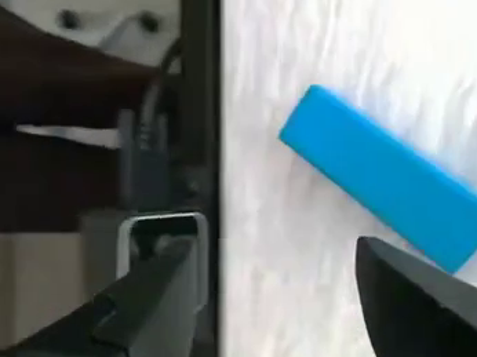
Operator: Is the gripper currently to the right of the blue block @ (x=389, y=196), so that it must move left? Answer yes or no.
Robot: No
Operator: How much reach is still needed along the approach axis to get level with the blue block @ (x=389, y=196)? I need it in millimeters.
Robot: It's 39 mm.
